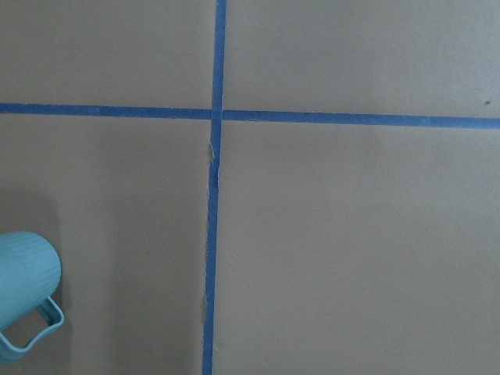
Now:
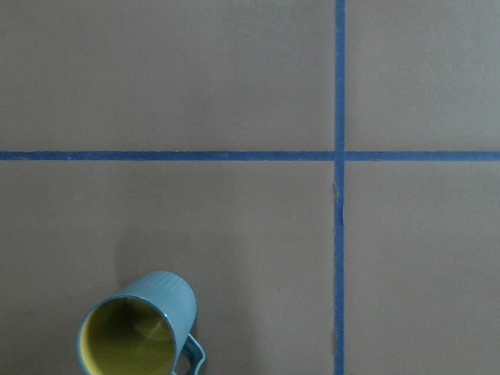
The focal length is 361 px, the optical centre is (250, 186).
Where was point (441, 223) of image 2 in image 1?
[319, 189]
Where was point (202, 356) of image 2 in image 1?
[60, 320]
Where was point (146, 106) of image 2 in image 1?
[13, 54]
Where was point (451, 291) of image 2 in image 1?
[327, 261]
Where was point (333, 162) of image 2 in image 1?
[209, 121]
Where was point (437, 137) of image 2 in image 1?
[320, 97]
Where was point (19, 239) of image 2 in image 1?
out of view
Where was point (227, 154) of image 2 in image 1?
[98, 108]
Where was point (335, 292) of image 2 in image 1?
[207, 258]
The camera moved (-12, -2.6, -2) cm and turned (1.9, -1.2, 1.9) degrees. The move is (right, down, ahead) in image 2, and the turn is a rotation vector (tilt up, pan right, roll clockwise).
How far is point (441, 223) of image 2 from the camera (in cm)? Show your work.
In image 1: (319, 189)
Lens distortion: small
Without the rotation = (319, 189) rotated by (-1.9, 1.2, -1.9) degrees = (327, 199)
Parallax in x = 327 - 441 = -114 px
Pixels from centre = 327 - 250 = 77 px
Depth = (focal length × move right - pixels from centre × move ahead) / parallax = (361 × (-12) - 77 × (-2)) / (-114) = (-4332 - (-154)) / (-114) = -4178 / (-114) = 36.6 cm
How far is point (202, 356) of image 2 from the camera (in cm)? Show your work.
In image 1: (60, 320)
Lens distortion: small
Without the rotation = (60, 320) rotated by (-1.9, 1.2, -1.9) degrees = (72, 338)
Parallax in x = 72 - 202 = -130 px
Pixels from centre = 72 - 250 = -178 px
Depth = (focal length × move right - pixels from centre × move ahead) / parallax = (361 × (-12) - (-178) × (-2)) / (-130) = (-4332 - 356) / (-130) = -4688 / (-130) = 36.1 cm
